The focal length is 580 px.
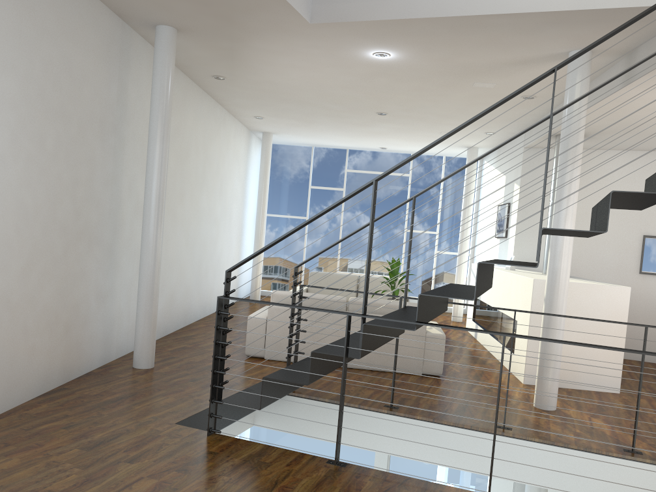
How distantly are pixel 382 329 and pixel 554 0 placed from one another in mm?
2067

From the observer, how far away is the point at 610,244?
6.16m

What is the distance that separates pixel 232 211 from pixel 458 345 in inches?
130

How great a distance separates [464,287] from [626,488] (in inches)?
54.8

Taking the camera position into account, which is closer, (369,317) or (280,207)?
(369,317)

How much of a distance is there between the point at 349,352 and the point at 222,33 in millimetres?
2547

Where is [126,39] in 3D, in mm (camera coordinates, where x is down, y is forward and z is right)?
(-1443, 4080, -1408)

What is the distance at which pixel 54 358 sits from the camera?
3439 millimetres

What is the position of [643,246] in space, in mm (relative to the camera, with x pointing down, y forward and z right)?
(8, 6047, 3304)

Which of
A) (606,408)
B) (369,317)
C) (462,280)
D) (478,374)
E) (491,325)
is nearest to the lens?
(369,317)

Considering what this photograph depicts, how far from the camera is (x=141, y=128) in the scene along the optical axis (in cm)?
444

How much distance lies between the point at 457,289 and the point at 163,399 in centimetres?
185

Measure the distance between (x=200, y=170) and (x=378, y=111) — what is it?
197 centimetres

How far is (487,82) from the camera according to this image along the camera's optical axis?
4.76 metres

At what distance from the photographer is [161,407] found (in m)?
3.27

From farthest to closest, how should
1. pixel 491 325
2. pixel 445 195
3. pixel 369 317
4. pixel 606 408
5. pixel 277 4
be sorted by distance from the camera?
pixel 445 195, pixel 491 325, pixel 606 408, pixel 277 4, pixel 369 317

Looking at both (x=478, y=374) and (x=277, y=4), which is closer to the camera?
(x=277, y=4)

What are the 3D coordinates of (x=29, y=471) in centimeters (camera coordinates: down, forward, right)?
(92, 233, -122)

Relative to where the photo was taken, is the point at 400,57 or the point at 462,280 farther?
the point at 462,280

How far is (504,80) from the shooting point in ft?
15.3

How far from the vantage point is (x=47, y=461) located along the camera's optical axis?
2437mm

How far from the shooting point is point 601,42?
2.36 metres

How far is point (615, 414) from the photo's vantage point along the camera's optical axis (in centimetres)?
391
